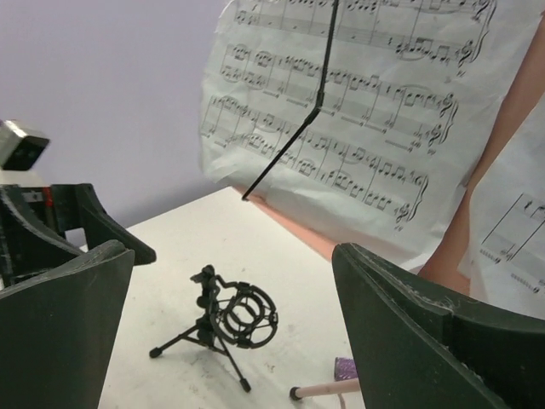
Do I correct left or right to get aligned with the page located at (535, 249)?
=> Right.
